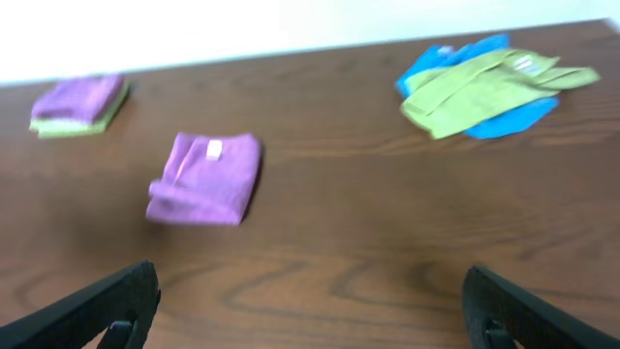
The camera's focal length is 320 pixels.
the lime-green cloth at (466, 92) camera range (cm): 53
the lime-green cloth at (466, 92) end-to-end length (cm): 27
